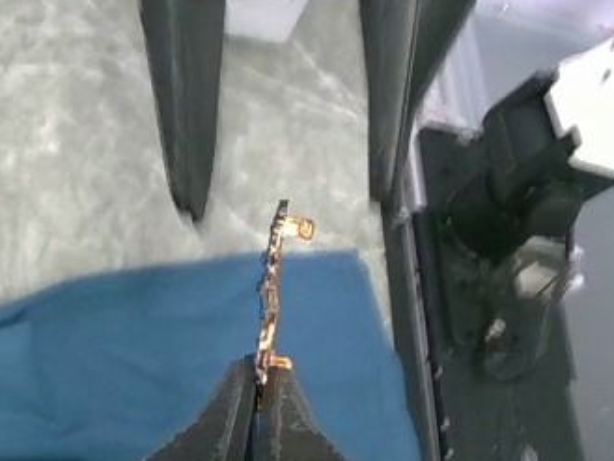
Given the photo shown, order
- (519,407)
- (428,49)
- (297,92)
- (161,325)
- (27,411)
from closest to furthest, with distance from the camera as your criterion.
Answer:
(428,49), (27,411), (161,325), (519,407), (297,92)

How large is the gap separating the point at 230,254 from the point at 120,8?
217mm

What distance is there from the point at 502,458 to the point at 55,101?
1.291 ft

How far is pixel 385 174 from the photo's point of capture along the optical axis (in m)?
0.134

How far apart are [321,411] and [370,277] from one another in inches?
4.53

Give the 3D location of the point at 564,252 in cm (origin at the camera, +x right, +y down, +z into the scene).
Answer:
(19.8, 1.8, 56.6)

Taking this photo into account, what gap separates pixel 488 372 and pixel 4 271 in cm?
33.3

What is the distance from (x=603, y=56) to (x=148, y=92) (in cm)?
30.4

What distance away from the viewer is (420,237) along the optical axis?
1.843 ft

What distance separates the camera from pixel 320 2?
2.145 ft

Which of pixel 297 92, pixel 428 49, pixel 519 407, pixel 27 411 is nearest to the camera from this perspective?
pixel 428 49

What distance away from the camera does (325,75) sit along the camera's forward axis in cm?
61.4

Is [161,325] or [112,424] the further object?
[161,325]

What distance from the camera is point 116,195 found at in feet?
1.593

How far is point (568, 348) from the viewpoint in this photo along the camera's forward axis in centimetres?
56.6

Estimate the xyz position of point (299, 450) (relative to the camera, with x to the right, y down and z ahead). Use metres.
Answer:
(-0.001, 0.029, 0.095)

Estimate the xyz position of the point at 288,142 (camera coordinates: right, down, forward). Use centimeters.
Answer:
(-1.4, -6.6, 56.4)

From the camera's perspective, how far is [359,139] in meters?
0.595

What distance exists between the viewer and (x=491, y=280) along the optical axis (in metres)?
0.557

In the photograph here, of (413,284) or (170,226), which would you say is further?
(413,284)

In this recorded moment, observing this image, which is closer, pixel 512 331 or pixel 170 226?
pixel 170 226

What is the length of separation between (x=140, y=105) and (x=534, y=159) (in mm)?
272

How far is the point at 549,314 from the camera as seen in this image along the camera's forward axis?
0.568 meters
